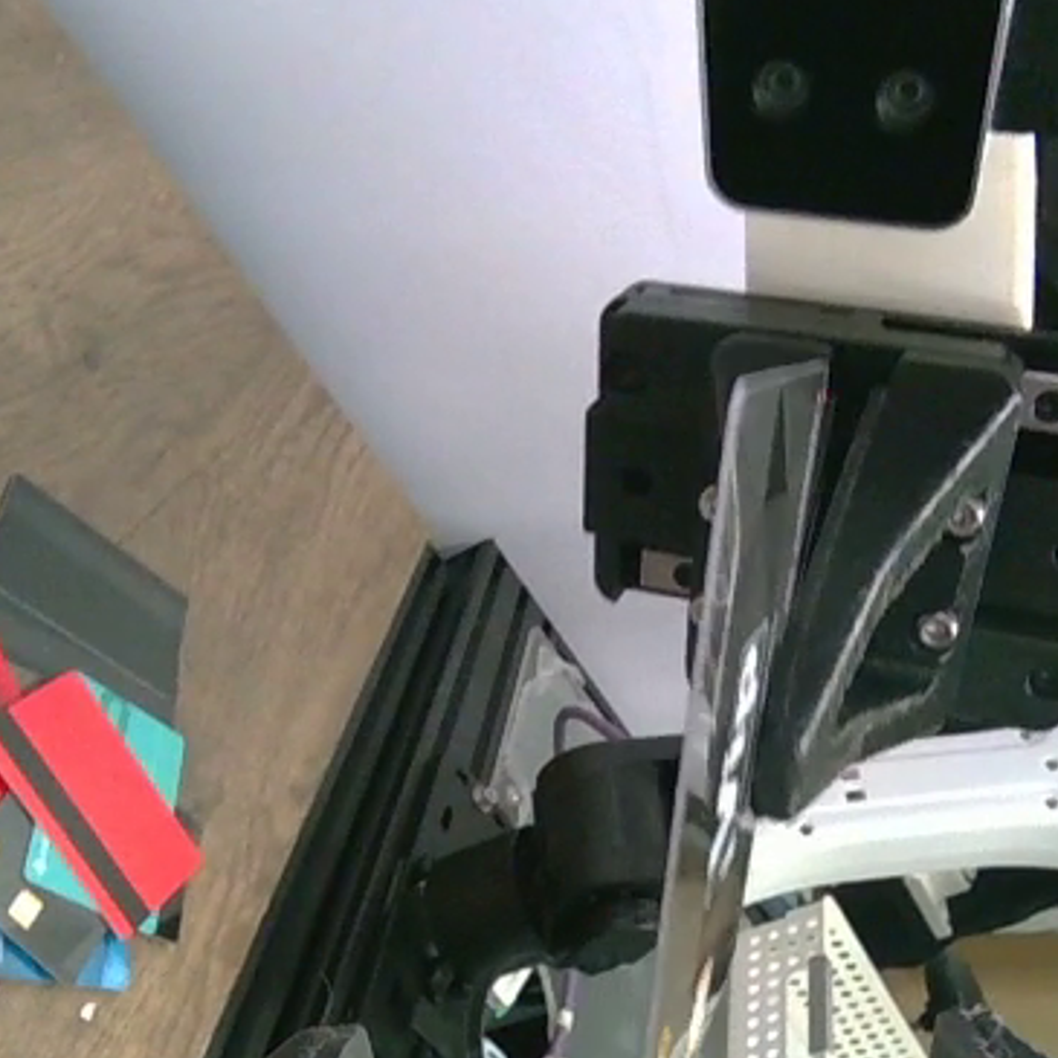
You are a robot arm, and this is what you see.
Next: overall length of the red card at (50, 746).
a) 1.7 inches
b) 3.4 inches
b)
